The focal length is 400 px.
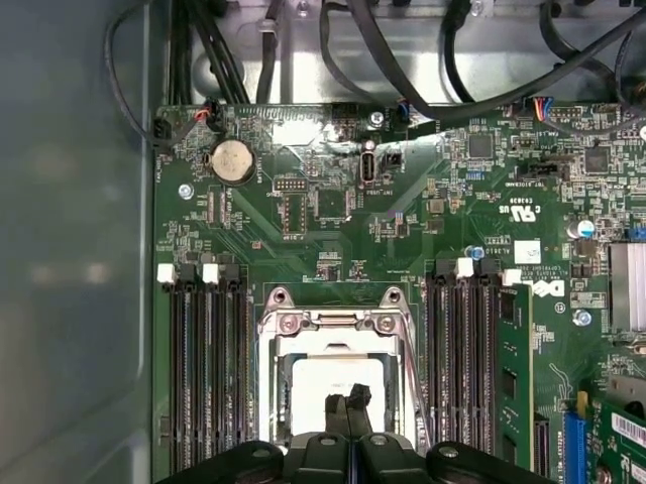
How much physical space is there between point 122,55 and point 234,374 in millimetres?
154

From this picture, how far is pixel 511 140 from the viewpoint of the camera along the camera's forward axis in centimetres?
20.0

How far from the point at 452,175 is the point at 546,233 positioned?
0.055 metres

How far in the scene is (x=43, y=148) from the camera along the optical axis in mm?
126

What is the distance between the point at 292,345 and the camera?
0.190 meters

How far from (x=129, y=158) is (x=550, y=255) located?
0.208 metres

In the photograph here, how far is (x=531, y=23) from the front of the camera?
216mm

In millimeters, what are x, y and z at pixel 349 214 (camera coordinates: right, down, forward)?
(14, -17, 199)

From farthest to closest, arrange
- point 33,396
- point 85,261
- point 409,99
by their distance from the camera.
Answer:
1. point 409,99
2. point 85,261
3. point 33,396

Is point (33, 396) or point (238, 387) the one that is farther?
point (238, 387)

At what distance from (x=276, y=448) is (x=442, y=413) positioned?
0.389 ft

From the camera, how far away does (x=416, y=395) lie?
7.65 inches

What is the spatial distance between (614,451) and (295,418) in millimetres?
138

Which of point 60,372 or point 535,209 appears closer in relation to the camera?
point 60,372

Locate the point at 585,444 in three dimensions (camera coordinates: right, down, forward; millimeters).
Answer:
(123, 92, 185)

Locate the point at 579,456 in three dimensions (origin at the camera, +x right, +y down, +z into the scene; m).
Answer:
(0.122, 0.099, 0.186)

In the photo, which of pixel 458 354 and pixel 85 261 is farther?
pixel 458 354

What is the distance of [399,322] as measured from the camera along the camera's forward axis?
0.194 meters

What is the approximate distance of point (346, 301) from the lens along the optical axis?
0.198 meters

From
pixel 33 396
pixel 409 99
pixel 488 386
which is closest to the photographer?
pixel 33 396

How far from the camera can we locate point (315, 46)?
216 mm

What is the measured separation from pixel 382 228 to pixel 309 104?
7.2 centimetres

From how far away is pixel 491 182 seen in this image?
200mm
